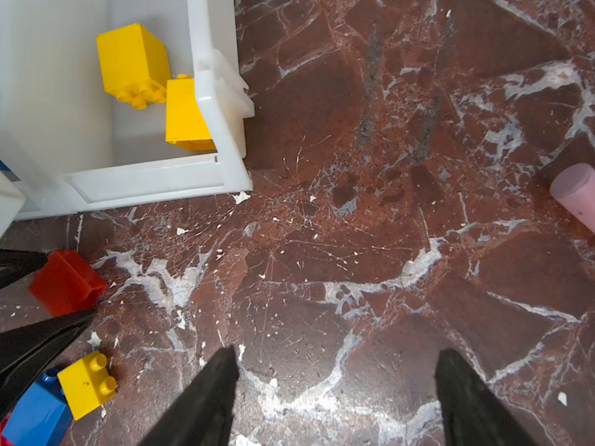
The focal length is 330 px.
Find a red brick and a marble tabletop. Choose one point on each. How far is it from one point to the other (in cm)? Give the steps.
Red brick: at (65, 281), depth ~ 22.8 cm
Marble tabletop: at (382, 83), depth ~ 24.0 cm
Offset in the image plane ~ 25.6 cm
Depth offset = 24.0 - 22.8 = 1.2 cm
Total distance = sqrt(offset in the image plane**2 + depth offset**2) = sqrt(25.6**2 + 1.2**2) = 25.6 cm
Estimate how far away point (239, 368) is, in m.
0.226
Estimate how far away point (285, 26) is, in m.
0.251
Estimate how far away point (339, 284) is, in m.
0.227
